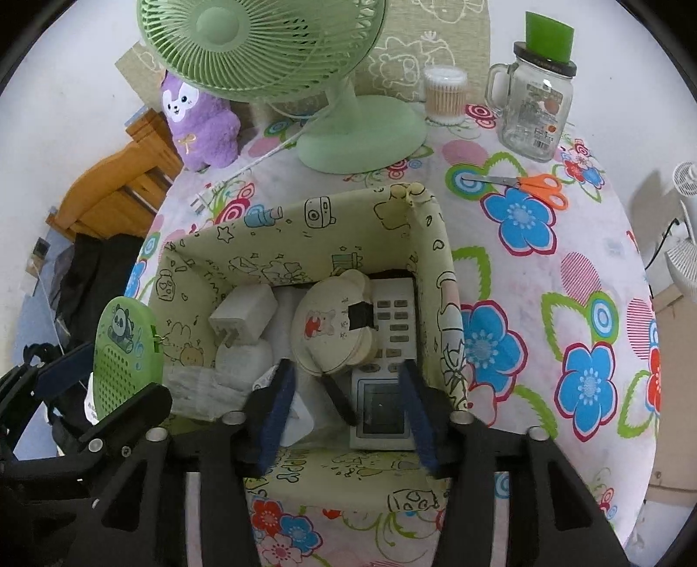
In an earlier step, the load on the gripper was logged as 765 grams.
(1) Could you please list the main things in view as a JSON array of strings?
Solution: ["green fan", "purple plush toy", "tub of cotton swabs", "glass jar with a handle", "scissors", "open patterned box", "remote control", "flowered tablecloth", "wooden chair", "black gripper"]
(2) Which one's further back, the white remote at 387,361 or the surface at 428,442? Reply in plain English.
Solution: The white remote at 387,361 lies farther out.
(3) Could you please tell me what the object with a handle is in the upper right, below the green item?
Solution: It is a clear glass jar with a dark lid.
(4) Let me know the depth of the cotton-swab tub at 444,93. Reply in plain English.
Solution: Close to 241 mm.
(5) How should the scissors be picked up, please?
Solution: Please grip them by the orange handles with the blades kept closed and pointing away from people.
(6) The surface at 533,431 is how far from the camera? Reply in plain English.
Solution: I'd estimate 62 mm.
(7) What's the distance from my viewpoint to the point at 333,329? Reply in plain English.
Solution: I'd say 183 mm.
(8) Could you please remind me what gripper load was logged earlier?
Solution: The gripper load logged earlier was 765 grams.
